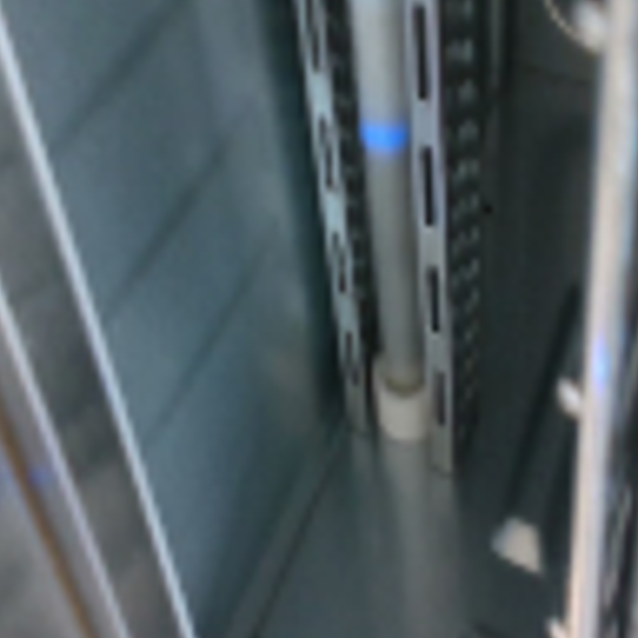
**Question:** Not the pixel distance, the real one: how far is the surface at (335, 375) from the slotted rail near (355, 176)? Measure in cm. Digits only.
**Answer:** 4.7

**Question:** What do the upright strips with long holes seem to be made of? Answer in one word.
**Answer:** Metal

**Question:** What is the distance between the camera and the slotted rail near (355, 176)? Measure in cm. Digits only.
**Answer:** 18.5

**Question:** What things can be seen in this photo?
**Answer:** There are slotted upright strips, a pale tube with a blue band, grey panelled walls and some shiny bars near the edges.

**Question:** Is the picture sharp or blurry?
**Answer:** The picture is blurry, with soft edges and little fine detail.

